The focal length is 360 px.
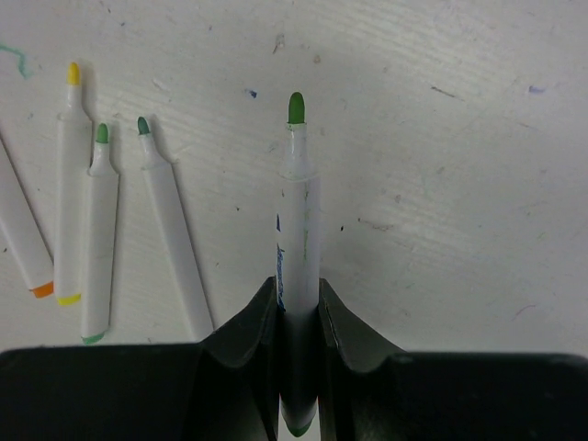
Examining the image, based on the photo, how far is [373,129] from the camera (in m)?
0.141

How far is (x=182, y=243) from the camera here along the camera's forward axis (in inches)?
6.55

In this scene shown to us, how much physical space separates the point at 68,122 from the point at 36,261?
73mm

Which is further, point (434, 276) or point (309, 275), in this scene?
point (434, 276)

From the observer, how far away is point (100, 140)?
0.149 meters

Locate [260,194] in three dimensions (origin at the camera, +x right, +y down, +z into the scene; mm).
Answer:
(-17, -14, 155)

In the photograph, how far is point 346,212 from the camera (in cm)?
15.5

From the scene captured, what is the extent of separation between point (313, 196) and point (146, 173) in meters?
0.085

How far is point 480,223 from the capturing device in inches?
5.97

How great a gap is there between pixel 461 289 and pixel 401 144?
7.3cm

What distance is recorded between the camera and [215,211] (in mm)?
159

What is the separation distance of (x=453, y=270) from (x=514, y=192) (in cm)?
4.1

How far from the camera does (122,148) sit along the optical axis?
0.498 ft

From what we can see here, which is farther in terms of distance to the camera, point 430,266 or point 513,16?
point 430,266

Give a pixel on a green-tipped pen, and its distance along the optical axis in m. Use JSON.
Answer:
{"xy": [299, 202], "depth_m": 0.104}

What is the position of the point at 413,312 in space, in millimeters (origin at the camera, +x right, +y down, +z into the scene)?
(53, 41, 171)

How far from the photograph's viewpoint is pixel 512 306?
0.166 m

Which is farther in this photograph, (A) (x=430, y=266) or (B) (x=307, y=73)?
(A) (x=430, y=266)
